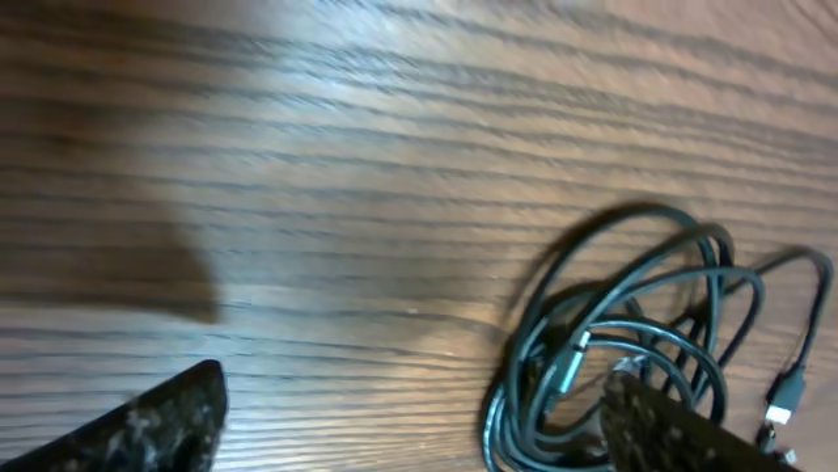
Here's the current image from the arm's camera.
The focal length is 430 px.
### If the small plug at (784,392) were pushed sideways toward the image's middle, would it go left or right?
left

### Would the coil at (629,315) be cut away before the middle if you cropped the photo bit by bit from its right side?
yes

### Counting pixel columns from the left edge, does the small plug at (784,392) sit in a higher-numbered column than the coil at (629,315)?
yes

